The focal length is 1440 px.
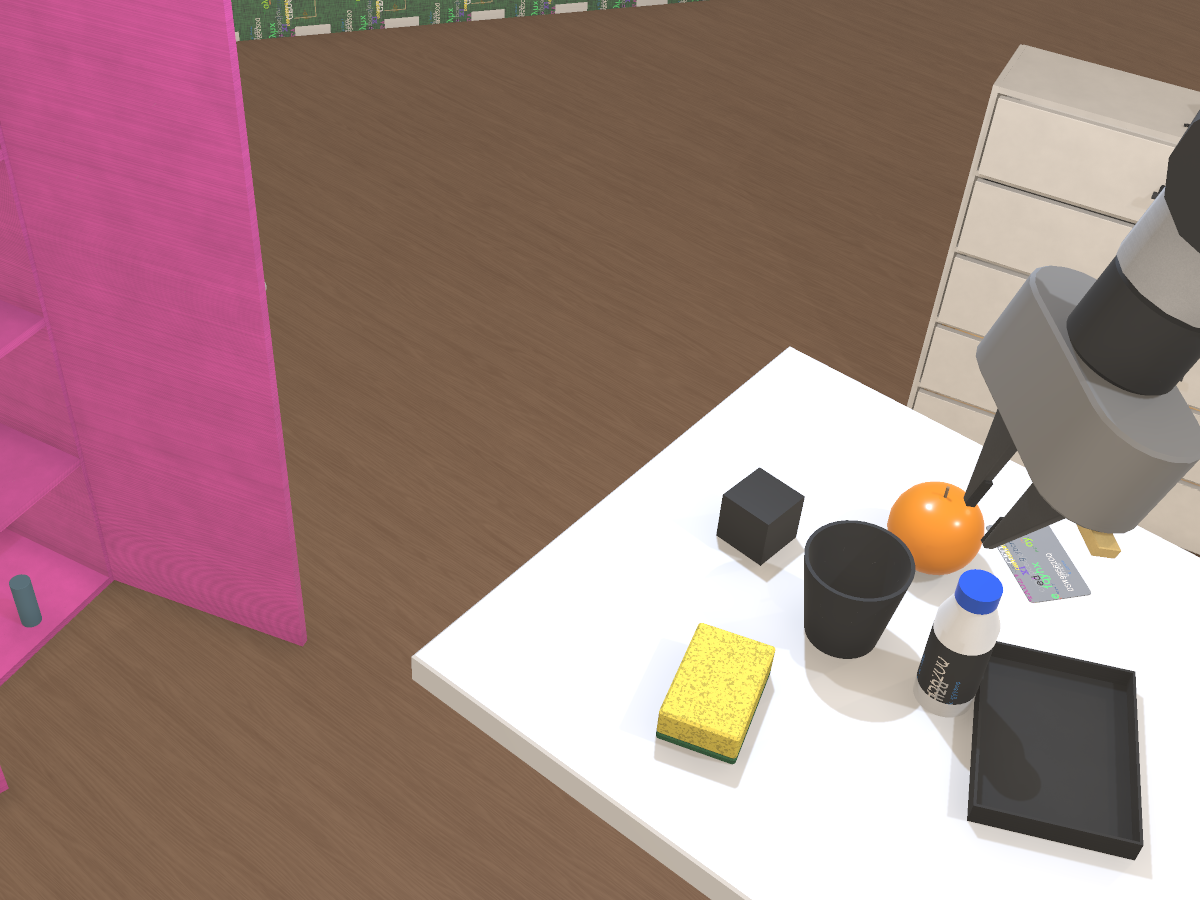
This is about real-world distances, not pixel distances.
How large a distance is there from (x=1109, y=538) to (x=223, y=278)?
4.443 ft

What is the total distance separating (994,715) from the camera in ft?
3.408

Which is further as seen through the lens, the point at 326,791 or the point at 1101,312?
the point at 326,791

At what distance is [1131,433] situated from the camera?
574 mm

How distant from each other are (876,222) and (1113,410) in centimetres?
266.9

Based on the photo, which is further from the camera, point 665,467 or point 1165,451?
point 665,467

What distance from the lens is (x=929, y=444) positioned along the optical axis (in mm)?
1259

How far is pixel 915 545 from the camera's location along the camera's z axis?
1.105 m

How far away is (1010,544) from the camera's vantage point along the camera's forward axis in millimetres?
1173

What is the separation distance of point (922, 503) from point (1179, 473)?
1.731ft

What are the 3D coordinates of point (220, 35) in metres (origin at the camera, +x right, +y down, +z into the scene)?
(-0.403, -0.440, 1.523)

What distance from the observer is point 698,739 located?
39.07 inches

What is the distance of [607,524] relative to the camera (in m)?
1.163

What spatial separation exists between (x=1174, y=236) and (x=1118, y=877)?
552mm

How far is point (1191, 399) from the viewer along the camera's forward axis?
2.282 metres

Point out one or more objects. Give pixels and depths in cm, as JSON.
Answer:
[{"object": "sponge", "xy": [715, 693], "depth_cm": 100.4}, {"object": "cube", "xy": [760, 516], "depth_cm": 111.4}]

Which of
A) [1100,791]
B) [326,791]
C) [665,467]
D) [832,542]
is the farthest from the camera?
[326,791]

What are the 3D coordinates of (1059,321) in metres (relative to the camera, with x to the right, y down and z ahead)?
(0.197, -0.055, 0.615)
